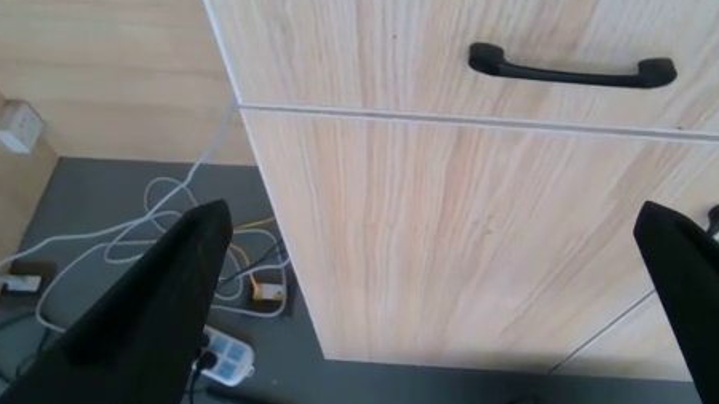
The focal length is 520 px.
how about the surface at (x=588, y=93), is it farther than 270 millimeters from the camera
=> Yes.
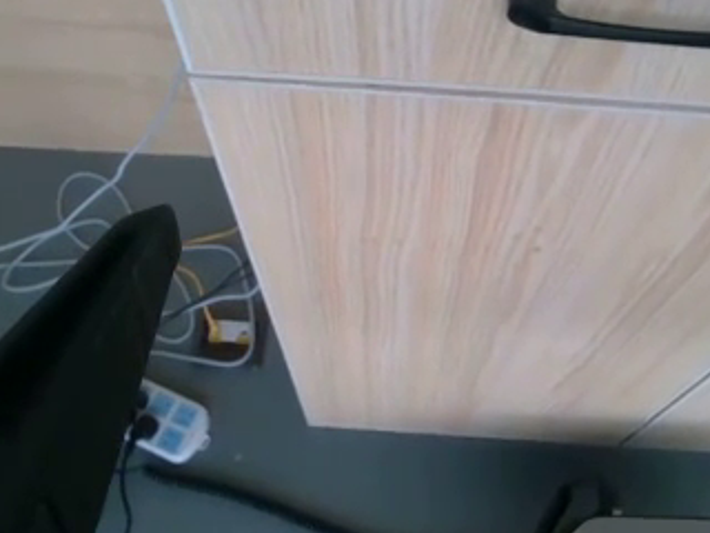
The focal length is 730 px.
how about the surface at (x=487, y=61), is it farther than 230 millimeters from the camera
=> Yes.
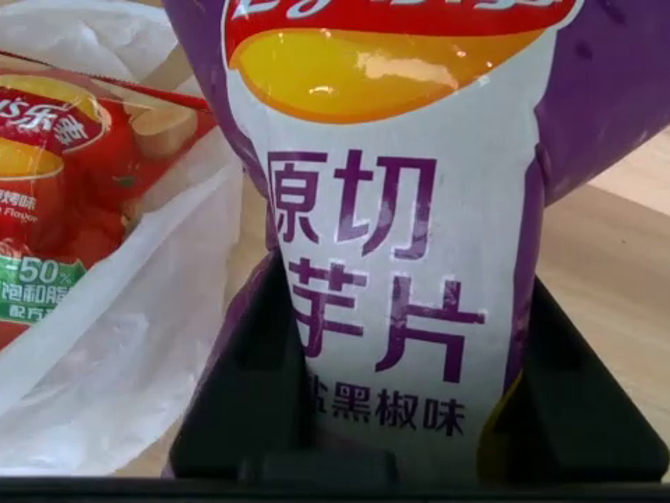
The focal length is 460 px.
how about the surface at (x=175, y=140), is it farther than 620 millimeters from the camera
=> No.
